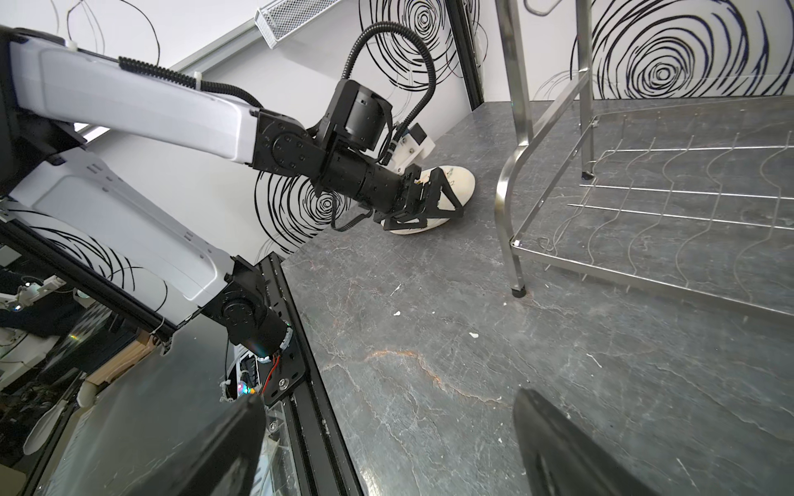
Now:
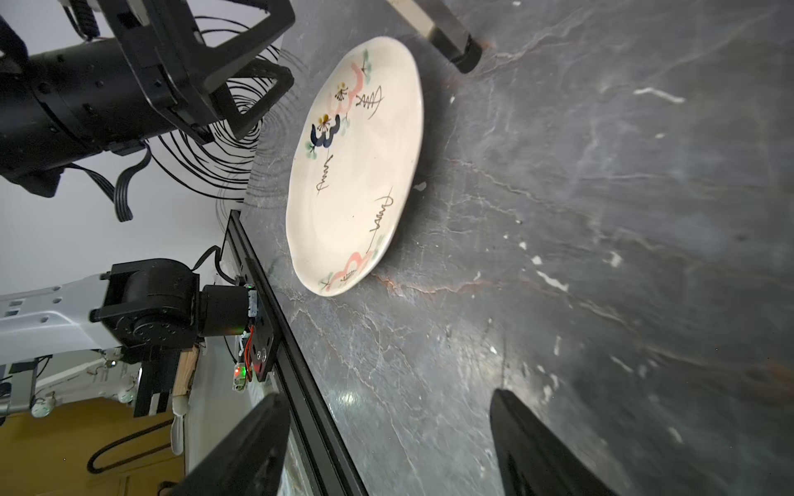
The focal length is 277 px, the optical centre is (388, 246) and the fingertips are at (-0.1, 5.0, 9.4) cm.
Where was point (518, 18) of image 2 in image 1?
[546, 292]
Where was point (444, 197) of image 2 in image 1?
[488, 348]
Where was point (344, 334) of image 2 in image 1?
[383, 397]
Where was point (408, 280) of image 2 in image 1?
[451, 382]
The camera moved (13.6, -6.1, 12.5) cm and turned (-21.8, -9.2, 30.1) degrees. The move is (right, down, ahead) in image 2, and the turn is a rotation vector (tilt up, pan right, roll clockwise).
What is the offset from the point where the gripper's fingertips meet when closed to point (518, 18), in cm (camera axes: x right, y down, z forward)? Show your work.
Match in image 1: (546, 292)
Lens distortion: small
Corrected for the turn = (546, 292) rotated by (21.8, 9.2, -30.1) degrees = (597, 72)
Disparity in x = 597 - 518 = 79 px
Pixels from centre = 597 - 388 = 209 px
Depth = (focal length * move right - pixels from centre * move ahead) / disparity = (277 * 13.6 - 209 * 12.5) / 79 = (3767.2 - 2612.5) / 79 = 1154.7 / 79 = 14.6 cm
Right of the camera ~ 6.9 cm
Down from the camera ~ -11.3 cm
From the fingertips = (right, down, depth) - fingertips = (6.9, -11.3, 14.6) - (-0.1, 5.0, 9.4) = (7.0, -16.3, 5.2) cm
Between the fingers? no
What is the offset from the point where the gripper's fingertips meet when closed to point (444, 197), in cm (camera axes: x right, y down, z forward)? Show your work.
Match in image 1: (488, 348)
Lens distortion: small
Corrected for the turn = (488, 348) rotated by (21.8, 9.2, -30.1) degrees = (550, 168)
Disparity in x = 550 - 444 = 106 px
Pixels from centre = 550 - 388 = 162 px
Depth = (focal length * move right - pixels from centre * move ahead) / disparity = (277 * 13.6 - 162 * 12.5) / 106 = (3767.2 - 2025) / 106 = 1742.2 / 106 = 16.4 cm
Right of the camera ~ 3.3 cm
Down from the camera ~ -2.7 cm
From the fingertips = (right, down, depth) - fingertips = (3.3, -2.7, 16.4) - (-0.1, 5.0, 9.4) = (3.4, -7.7, 7.0) cm
Between the fingers? no
